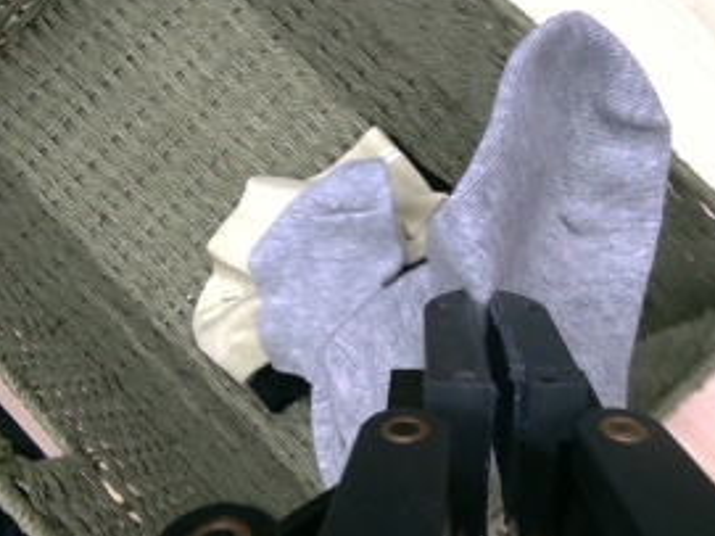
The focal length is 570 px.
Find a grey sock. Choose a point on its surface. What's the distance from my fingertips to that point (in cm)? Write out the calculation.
Where the fingertips would meet: pixel (473, 347), depth ≈ 11.2 cm
Grey sock: pixel (325, 257), depth ≈ 26.3 cm
Ahead = object depth − fingertip depth = 26.3 − 11.2 = 15.1 cm
Right of the fingertips ≈ -5.6 cm
Down from the fingertips ≈ -3.0 cm
Total distance = √(ahead² + right² + down²) = √(15.1² + (-5.6)² + (-3.0)²) = 16.4 cm
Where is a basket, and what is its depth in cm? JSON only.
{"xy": [85, 109], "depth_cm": 33.0}
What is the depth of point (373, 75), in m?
0.321
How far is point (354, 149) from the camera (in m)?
0.306
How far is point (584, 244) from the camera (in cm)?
16.3
